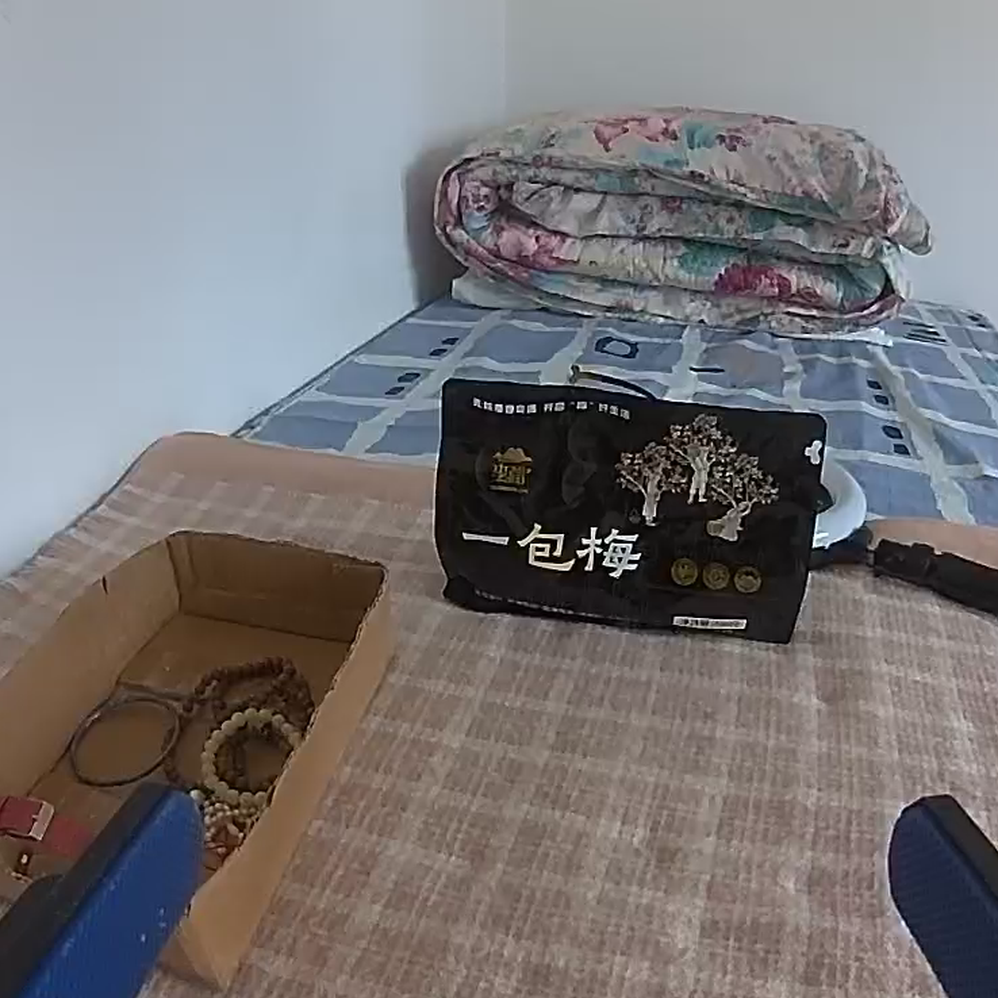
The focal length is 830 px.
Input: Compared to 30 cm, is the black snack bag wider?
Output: no
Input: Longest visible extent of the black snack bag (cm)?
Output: 23.7 cm
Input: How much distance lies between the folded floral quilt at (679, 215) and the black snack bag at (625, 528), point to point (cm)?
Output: 81.2 cm
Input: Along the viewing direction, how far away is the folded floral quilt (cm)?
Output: 115.1 cm
